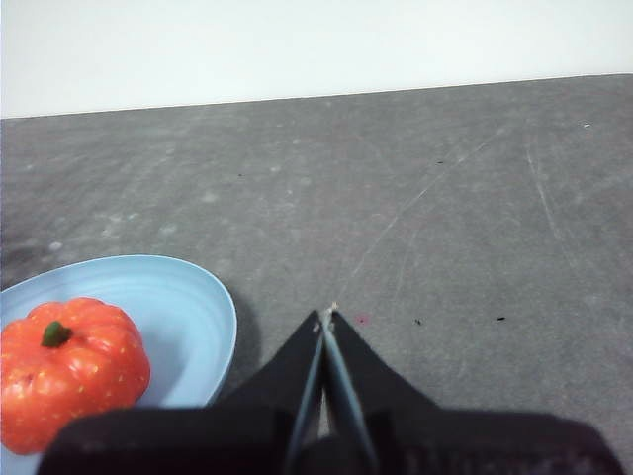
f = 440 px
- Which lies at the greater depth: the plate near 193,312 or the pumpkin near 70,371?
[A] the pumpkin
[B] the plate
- [B]
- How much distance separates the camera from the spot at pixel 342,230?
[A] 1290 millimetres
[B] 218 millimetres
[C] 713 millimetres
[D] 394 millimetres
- [D]
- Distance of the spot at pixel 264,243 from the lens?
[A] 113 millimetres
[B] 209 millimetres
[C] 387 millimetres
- [C]
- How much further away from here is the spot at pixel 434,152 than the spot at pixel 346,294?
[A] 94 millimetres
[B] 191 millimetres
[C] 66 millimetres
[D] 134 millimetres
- [B]
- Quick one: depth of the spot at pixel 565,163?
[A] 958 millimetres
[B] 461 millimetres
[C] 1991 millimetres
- [B]
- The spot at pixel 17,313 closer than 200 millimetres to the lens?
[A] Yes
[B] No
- [B]
